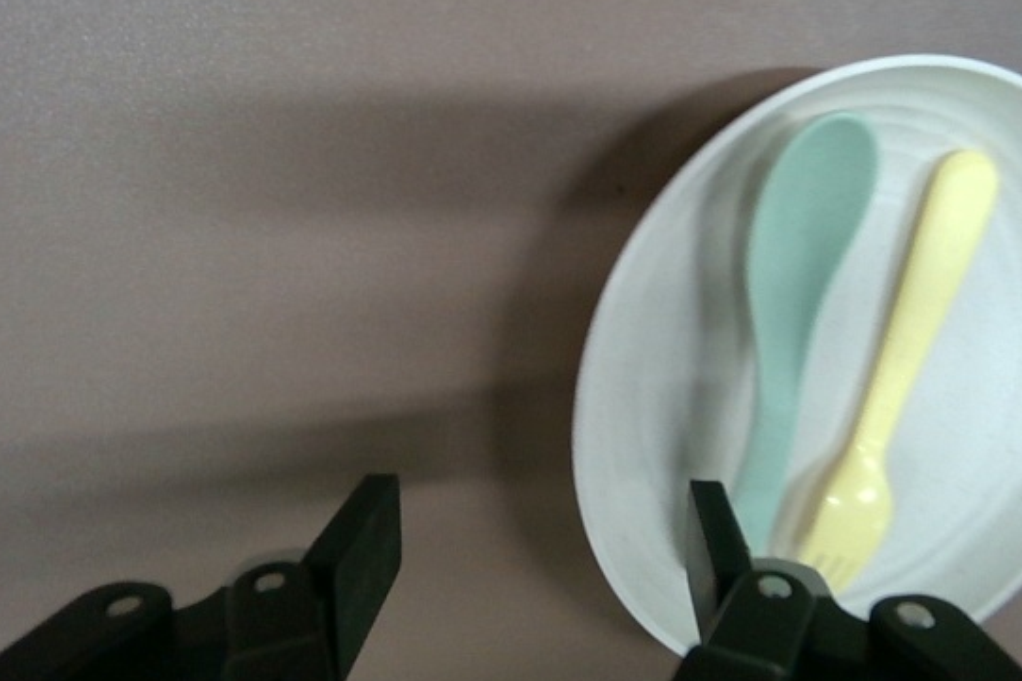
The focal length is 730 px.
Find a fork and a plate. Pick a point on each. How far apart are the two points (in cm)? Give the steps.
Fork: at (853, 514), depth ≈ 24.1 cm
Plate: at (1021, 404), depth ≈ 26.4 cm
Gap across the image ≈ 7.7 cm
Depth gap = 26.4 - 24.1 = 2.3 cm
Total distance = √(gap across the image² + depth gap²) = √(7.7² + 2.3²) = 8.0 cm
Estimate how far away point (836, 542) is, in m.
0.241
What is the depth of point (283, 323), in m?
0.186
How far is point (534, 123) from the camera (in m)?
0.195
